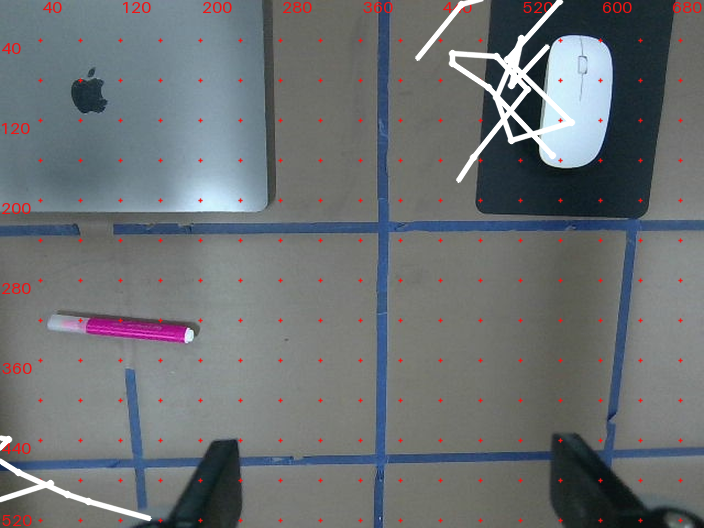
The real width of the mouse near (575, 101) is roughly 62mm.
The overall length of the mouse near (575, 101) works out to 113mm.
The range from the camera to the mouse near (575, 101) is 445mm.
